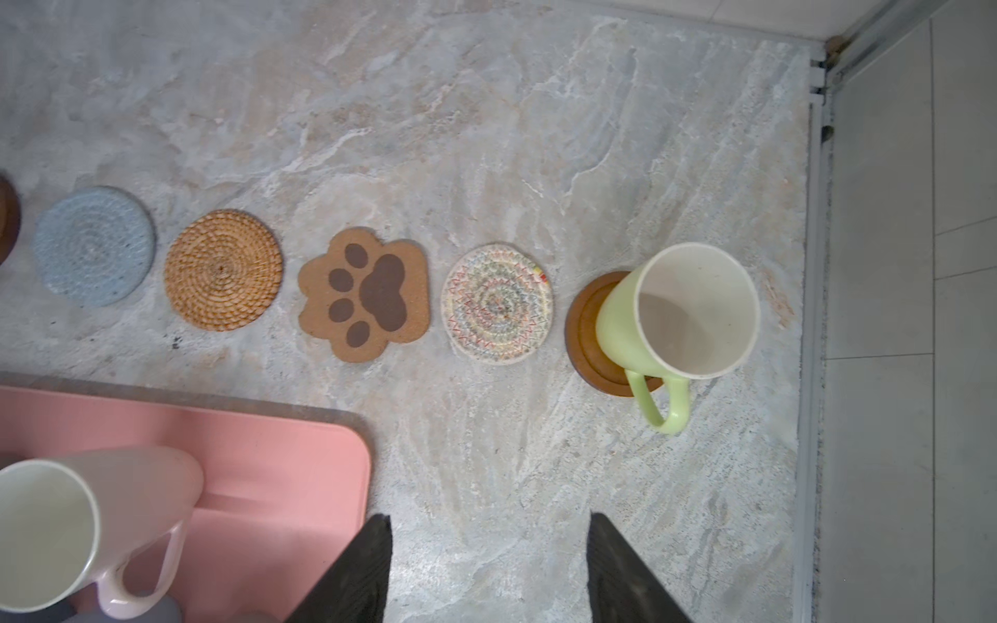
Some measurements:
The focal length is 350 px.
would 40 cm of forward travel leave the gripper short of the green cup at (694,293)
No
gripper to the handle at (676,383): go left or go right?
Right
Tell me the along-axis distance from the gripper's tips to the handle at (676,383). No need to be exact.
~13 cm
